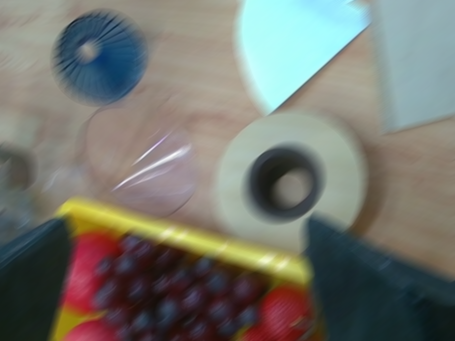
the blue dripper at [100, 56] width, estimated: 9.6 centimeters
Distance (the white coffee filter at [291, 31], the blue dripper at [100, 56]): 23.5 centimeters
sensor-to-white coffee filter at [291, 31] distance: 34.0 centimeters
